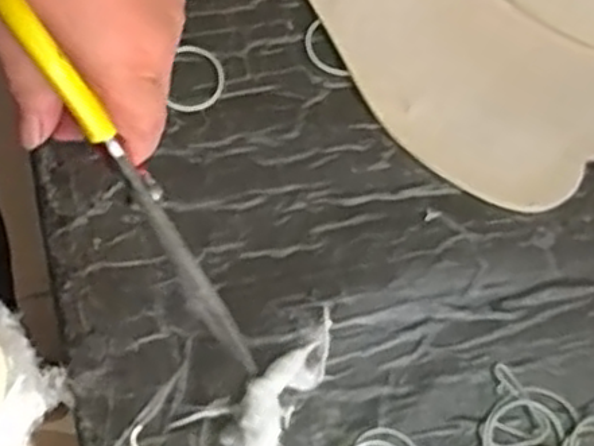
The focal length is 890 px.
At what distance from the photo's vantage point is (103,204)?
0.482 meters

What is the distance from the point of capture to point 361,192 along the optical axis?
1.676 ft

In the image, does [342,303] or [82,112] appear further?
[342,303]

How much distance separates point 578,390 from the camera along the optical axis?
491 mm

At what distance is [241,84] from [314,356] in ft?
0.537

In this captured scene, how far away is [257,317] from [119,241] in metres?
0.084

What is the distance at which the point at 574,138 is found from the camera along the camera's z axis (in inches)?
20.89

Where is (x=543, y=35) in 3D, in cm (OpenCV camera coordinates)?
(14.8, -11.3, 54.5)

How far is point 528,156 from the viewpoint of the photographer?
1.725 ft

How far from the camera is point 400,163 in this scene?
0.520 metres

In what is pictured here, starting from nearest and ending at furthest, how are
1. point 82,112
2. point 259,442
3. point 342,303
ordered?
1. point 82,112
2. point 259,442
3. point 342,303

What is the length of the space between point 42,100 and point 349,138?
22.3cm

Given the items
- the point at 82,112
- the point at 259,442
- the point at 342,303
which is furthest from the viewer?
the point at 342,303

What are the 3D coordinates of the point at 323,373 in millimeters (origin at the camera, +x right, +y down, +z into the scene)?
(14, 78, 472)

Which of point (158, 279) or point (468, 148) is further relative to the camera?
point (468, 148)

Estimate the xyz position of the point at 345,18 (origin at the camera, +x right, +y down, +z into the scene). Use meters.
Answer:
(0.029, -0.123, 0.534)

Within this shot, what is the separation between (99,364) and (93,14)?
20.8 centimetres

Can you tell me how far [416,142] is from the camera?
523 mm

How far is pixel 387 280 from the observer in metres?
0.495

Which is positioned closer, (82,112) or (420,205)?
(82,112)

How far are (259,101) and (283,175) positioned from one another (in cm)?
4.7

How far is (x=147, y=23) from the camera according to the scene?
32.2 centimetres

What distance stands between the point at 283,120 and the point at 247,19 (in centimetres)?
7.1
